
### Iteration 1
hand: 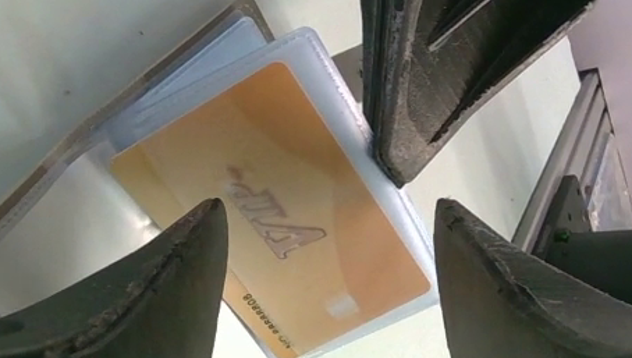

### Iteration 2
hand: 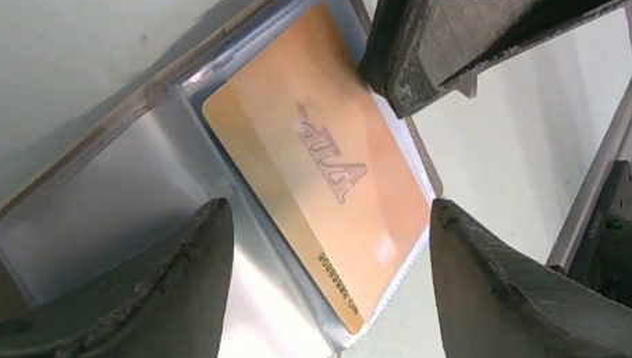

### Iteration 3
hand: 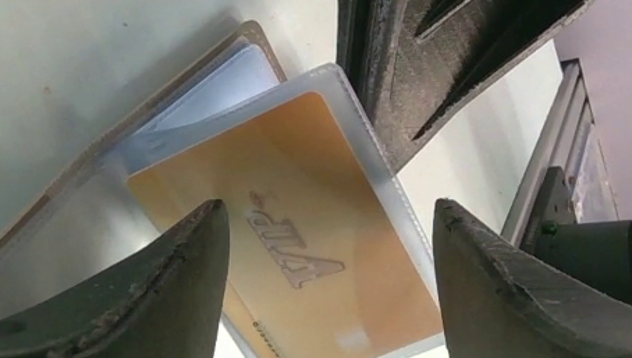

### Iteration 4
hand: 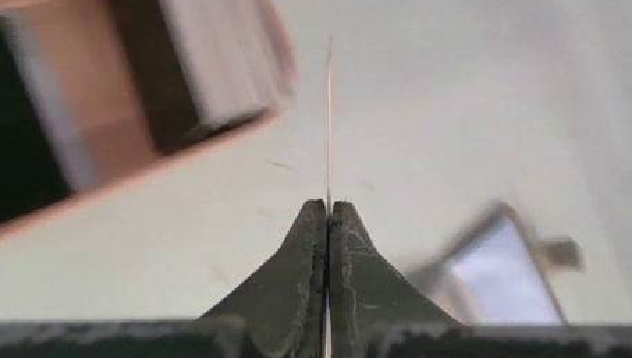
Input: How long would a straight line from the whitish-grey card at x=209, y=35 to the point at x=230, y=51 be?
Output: around 1.1 centimeters
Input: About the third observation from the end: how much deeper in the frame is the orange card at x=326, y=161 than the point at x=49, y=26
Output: around 5.0 centimeters
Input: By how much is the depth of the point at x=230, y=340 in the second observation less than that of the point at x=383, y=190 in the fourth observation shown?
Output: 19.9 centimeters
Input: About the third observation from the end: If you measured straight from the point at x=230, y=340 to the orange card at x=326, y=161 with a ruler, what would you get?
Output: around 5.6 centimeters
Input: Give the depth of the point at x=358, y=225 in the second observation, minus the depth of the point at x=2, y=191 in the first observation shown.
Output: 4.2 centimeters
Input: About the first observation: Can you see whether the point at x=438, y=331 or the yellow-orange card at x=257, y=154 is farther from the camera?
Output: the point at x=438, y=331
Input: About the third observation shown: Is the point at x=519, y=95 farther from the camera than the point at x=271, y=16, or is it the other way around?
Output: the point at x=519, y=95
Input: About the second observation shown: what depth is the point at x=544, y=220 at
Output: around 34.8 centimeters
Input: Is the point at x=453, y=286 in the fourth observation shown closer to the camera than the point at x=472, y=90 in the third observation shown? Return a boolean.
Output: false
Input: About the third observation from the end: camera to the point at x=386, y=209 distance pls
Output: around 19.7 centimeters
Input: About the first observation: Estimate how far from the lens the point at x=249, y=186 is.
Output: around 16.1 centimeters
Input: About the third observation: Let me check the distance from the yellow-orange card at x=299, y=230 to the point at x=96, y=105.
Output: around 6.2 centimeters
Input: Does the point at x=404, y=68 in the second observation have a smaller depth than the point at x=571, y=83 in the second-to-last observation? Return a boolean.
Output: true
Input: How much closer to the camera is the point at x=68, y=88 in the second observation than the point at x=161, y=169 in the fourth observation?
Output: 15.9 centimeters
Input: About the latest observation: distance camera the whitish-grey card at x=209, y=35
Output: around 24.8 centimeters
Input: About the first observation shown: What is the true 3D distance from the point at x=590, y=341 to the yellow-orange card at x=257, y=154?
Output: around 10.5 centimeters
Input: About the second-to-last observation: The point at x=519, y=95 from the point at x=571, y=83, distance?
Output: around 17.6 centimeters
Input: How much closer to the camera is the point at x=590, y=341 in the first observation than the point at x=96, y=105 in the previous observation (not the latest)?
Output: 9.4 centimeters
